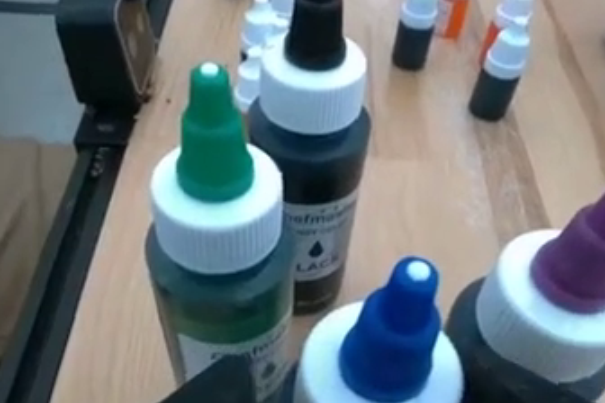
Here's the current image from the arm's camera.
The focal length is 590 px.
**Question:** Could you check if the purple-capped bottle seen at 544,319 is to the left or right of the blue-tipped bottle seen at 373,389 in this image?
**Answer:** right

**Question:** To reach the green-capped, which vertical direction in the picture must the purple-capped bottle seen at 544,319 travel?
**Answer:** up

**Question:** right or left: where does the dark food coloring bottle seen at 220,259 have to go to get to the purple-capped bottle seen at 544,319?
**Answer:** right

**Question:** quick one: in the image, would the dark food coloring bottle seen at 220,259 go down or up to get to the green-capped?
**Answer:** up

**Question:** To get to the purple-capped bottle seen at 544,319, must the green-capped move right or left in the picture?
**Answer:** right

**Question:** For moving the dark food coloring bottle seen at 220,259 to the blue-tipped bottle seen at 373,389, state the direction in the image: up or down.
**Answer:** down

